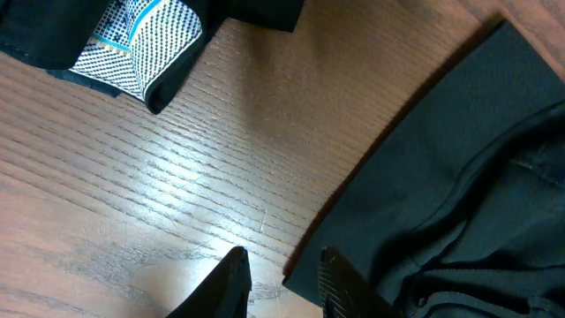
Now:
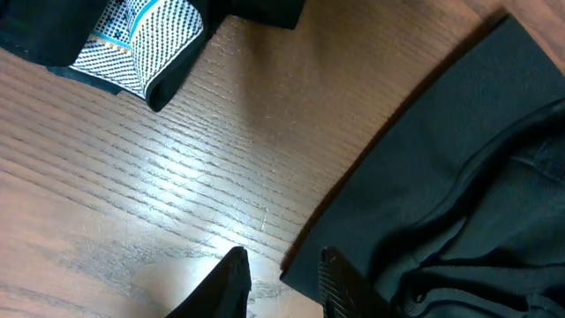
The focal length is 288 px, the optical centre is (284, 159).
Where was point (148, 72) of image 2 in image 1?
[148, 75]
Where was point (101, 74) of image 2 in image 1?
[101, 77]
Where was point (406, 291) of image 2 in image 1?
[408, 294]
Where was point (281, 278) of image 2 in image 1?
[283, 283]
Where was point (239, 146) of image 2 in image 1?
[238, 148]
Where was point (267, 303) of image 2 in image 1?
[266, 304]
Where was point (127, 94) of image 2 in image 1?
[127, 96]
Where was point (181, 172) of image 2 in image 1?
[180, 174]
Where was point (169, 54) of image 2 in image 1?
[169, 57]
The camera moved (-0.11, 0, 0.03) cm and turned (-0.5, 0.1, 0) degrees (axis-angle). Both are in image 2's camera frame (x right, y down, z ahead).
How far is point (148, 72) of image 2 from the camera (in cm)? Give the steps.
Match in image 1: (148, 75)
Lens distortion: small
Corrected for the turn = (148, 75) rotated by (0.5, -0.1, 0) degrees = (147, 72)
Parallax in x = 147 - 148 = -1 px, too small to triangulate
Depth ~ 12.1 cm
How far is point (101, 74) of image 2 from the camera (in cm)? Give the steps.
Match in image 1: (101, 77)
Lens distortion: small
Corrected for the turn = (101, 77) rotated by (0.5, -0.1, 0) degrees = (100, 74)
Parallax in x = 100 - 101 = -1 px, too small to triangulate
Depth ~ 13.4 cm
